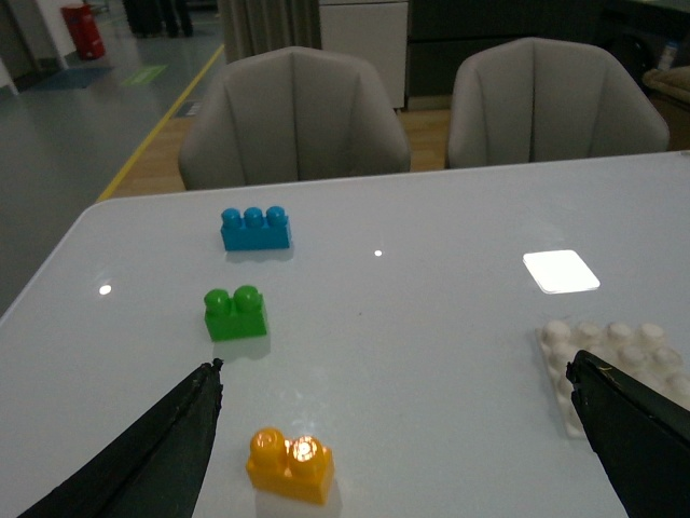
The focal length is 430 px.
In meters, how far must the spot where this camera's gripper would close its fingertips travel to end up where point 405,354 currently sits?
0.381

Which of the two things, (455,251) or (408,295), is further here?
(455,251)

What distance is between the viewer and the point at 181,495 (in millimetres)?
82

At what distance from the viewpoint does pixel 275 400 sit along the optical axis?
0.429 meters

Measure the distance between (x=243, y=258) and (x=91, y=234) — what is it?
0.277 metres

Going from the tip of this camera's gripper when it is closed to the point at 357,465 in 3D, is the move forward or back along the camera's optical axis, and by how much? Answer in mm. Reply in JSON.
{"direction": "forward", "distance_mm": 270}

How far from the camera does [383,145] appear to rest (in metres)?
0.895

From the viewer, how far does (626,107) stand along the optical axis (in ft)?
3.044

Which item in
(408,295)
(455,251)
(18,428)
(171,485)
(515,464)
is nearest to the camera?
(171,485)

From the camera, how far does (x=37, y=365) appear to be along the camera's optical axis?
1.582ft

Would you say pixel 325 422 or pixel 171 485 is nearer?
pixel 171 485

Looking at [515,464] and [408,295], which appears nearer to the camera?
[515,464]

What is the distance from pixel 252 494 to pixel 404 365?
194mm

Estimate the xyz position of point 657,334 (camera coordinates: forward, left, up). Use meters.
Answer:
(0.434, -0.318, -0.070)

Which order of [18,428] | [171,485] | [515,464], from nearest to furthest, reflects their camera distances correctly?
1. [171,485]
2. [515,464]
3. [18,428]

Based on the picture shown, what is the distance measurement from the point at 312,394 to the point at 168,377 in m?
0.157

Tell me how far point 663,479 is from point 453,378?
14.94 inches

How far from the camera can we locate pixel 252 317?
0.477m

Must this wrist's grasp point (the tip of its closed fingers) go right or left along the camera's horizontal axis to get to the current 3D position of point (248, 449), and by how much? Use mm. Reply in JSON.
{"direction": "left", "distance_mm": 96}

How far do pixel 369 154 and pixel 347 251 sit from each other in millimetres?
367

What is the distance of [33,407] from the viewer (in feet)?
1.433

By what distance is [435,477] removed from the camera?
0.362 meters

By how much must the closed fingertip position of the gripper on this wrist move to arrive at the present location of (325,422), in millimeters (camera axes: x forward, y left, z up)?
(306, 28, -127)

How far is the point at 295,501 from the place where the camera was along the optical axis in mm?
348

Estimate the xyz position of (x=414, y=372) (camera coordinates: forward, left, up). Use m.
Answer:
(0.450, -0.072, -0.112)

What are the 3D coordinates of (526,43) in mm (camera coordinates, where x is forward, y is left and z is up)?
(965, -410, 501)
